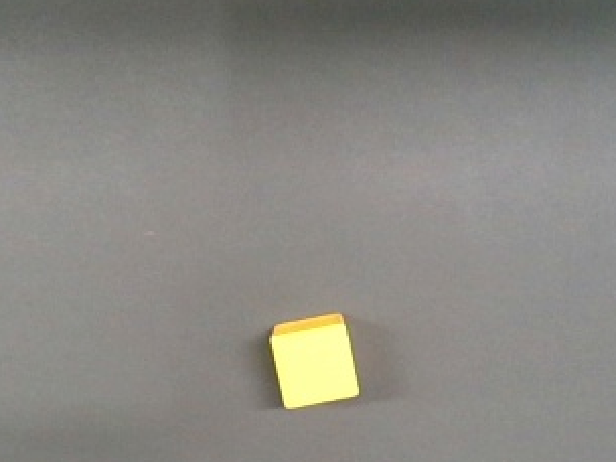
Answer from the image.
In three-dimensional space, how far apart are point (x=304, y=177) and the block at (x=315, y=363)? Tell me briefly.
133 mm or so.
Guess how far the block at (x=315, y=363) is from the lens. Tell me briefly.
514 mm or so.
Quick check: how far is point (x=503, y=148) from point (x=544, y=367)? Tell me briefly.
Best guess: 159 mm.
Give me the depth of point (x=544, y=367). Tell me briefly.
Estimated at 564 mm.
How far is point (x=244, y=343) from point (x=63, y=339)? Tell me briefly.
132 mm or so.
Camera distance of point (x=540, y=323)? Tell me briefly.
I'd say 564 mm.
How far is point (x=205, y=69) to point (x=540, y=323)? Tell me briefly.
About 297 mm.
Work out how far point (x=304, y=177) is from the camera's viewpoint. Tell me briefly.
560 mm, roughly.
